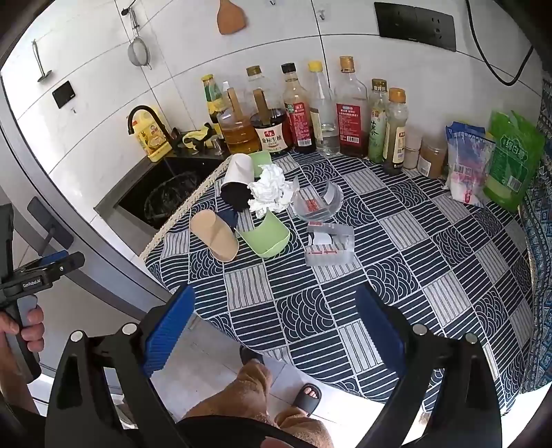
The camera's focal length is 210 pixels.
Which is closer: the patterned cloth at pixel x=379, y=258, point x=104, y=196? That's the patterned cloth at pixel x=379, y=258.
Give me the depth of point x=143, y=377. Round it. About 5 cm from the camera.
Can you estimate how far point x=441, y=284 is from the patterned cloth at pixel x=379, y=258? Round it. About 12 cm apart.
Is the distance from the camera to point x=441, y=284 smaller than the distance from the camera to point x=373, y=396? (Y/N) N.
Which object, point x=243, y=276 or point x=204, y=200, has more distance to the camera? Point x=204, y=200, by depth.
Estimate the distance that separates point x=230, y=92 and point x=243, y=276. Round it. I'd say 46 cm.
